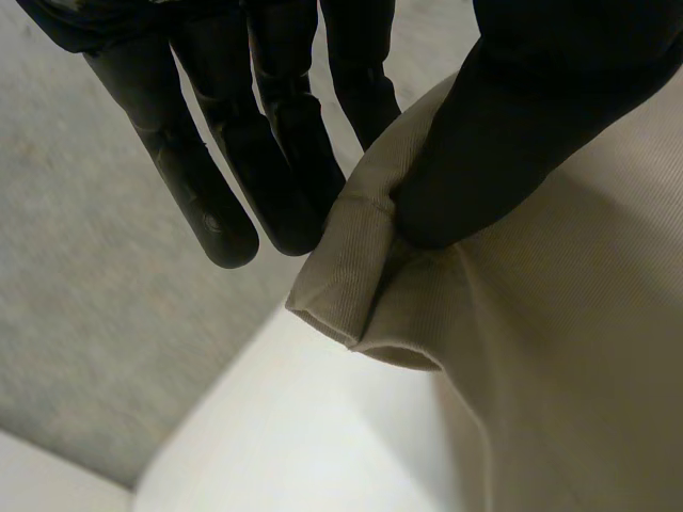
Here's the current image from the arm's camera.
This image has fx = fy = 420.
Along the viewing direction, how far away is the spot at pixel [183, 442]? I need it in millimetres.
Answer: 612 millimetres.
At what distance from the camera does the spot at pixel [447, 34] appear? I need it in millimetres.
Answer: 729 millimetres.
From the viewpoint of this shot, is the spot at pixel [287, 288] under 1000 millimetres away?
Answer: Yep.
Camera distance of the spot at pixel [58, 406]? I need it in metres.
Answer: 0.593 metres.
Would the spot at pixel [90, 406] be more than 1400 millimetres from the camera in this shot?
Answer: Nope.
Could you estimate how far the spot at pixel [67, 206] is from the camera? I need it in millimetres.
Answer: 558 millimetres.
